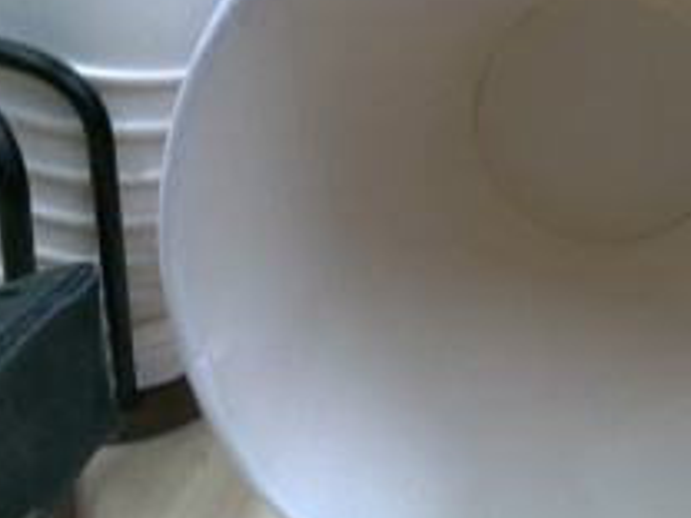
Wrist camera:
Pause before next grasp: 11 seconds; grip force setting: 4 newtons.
Find the distance between the empty cup @ [576, 254] and the camera. Give it in cm.

15.4 centimeters.

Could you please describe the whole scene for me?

The view looks into a smooth, white, round container that fills most of the frame. To its left are a ridged white stack, some black rods and a dark block-like part at the edge. A bit of pale, wood-like surface shows at the bottom left.

Please estimate how far the empty cup @ [576, 254] lies from pixel [609, 263]. Give it in cm.

0.8 centimeters.

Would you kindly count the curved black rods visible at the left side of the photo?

There are two curved black rods visible on the left.

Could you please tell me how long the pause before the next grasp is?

11 seconds.

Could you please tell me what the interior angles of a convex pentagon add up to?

The interior angles of a convex pentagon add up to 540 degrees.

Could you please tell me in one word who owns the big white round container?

Unknown

